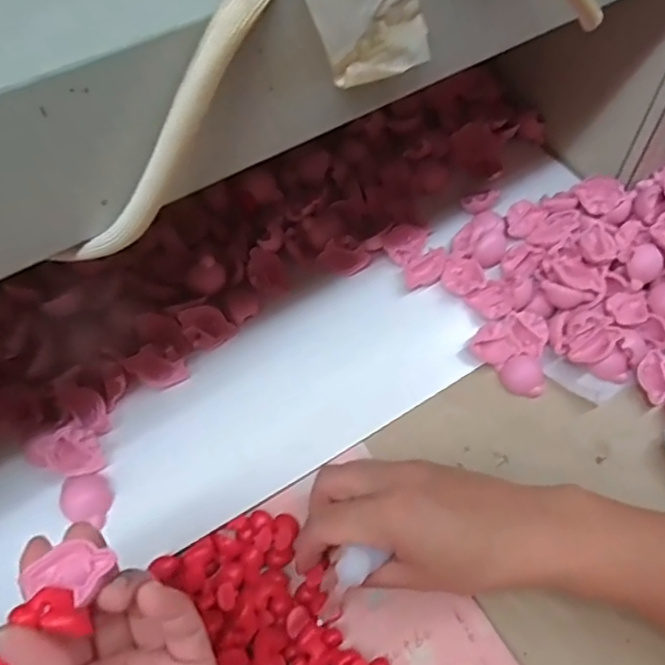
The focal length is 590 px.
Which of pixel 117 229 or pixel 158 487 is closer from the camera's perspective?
pixel 117 229

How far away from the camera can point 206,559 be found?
344 mm

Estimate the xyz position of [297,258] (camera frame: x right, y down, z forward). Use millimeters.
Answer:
(-25, -55, 443)

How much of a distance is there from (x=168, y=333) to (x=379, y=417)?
0.16 meters

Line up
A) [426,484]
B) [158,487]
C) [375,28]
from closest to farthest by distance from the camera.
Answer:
[375,28] < [426,484] < [158,487]

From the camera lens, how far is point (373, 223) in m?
0.46

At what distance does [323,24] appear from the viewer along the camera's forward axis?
0.19 meters

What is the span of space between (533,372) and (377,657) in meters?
0.21

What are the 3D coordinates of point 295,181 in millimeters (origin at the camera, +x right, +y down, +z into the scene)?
(-29, -119, 470)

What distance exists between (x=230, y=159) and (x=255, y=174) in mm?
236

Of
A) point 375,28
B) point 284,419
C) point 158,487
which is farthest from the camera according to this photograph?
point 284,419

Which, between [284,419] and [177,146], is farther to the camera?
[284,419]

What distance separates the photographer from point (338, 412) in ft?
1.40

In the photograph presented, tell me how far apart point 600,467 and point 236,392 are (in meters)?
0.25

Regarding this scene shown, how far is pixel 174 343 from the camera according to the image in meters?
0.41

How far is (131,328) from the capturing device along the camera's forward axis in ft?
1.32

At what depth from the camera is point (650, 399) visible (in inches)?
15.12

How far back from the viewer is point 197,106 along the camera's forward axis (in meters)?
0.18

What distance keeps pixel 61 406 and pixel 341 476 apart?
0.19 meters

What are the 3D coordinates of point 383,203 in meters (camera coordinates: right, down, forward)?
(0.041, -0.101, 0.458)

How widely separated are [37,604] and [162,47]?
8.05 inches

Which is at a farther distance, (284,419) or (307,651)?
(284,419)

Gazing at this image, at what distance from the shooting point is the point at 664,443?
36.9 cm
